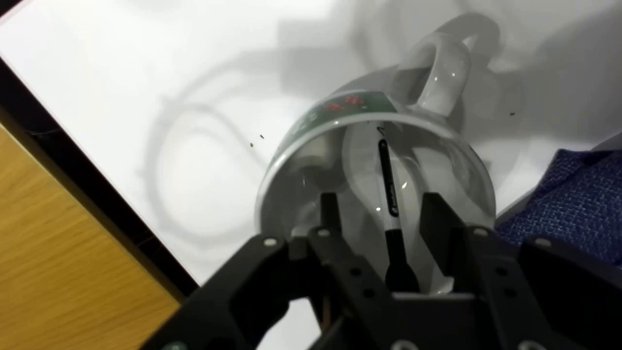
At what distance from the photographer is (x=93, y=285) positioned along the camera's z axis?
1.038ft

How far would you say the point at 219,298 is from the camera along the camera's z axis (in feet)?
0.302

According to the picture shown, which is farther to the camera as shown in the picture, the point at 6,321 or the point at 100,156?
the point at 6,321

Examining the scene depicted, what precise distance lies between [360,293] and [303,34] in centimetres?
18.2

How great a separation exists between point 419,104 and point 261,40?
0.116 metres

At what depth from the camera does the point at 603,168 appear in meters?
0.231

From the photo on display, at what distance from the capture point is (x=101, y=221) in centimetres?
29.1

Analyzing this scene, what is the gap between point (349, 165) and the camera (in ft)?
0.904

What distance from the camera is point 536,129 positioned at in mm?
247

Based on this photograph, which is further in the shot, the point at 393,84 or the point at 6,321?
the point at 6,321

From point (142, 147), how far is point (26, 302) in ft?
0.667

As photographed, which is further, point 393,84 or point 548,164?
point 548,164

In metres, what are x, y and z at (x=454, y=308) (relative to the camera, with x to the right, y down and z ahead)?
(0.036, 0.034, 0.092)

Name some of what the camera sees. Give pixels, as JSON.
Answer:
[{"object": "white-and-black marker", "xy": [388, 184]}]

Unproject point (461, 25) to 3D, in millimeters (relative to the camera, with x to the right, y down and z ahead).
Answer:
(91, -93, 220)

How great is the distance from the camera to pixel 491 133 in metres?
0.250

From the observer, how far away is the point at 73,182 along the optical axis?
11.17 inches

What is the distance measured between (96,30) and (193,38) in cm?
6.2
